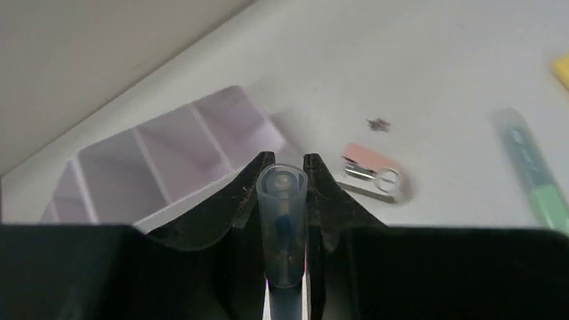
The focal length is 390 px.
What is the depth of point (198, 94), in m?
0.494
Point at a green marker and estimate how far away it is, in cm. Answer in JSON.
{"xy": [549, 206], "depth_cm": 29.2}
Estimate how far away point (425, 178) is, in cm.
35.0
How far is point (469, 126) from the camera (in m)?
0.355
